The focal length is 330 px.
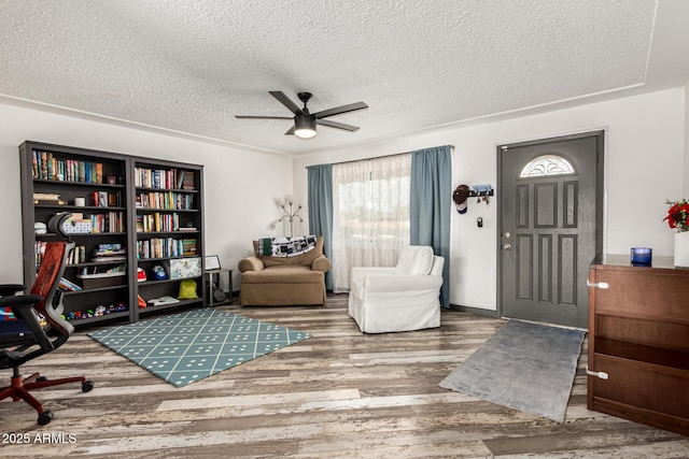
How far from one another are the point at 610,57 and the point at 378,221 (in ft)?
10.7

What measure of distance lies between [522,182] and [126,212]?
4736 mm

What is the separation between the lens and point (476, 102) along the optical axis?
346 cm

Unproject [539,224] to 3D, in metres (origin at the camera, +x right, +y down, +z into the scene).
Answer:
(2.24, -0.06, 3.79)

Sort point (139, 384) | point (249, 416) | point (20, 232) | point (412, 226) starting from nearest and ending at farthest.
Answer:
point (249, 416), point (139, 384), point (20, 232), point (412, 226)

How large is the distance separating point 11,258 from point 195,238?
1.93 metres

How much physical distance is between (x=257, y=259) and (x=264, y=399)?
3.08 m

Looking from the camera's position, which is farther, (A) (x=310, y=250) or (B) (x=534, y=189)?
(A) (x=310, y=250)

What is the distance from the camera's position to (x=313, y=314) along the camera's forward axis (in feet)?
14.0

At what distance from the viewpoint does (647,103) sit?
321cm

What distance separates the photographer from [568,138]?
360 centimetres

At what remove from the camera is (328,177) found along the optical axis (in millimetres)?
5609

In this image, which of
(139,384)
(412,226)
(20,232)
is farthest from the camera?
(412,226)

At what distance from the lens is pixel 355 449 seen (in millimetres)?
1696

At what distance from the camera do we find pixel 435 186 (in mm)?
4488

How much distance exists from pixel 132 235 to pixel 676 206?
195 inches

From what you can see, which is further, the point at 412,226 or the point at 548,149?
the point at 412,226

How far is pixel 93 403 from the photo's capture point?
216 centimetres

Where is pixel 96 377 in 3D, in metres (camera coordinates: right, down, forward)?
(-1.90, 1.14, 2.53)

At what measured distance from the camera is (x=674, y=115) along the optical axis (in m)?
3.10

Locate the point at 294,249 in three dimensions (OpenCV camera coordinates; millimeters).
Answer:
(-806, 329, 5309)

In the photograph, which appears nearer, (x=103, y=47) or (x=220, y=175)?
(x=103, y=47)

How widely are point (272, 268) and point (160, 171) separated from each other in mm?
2029
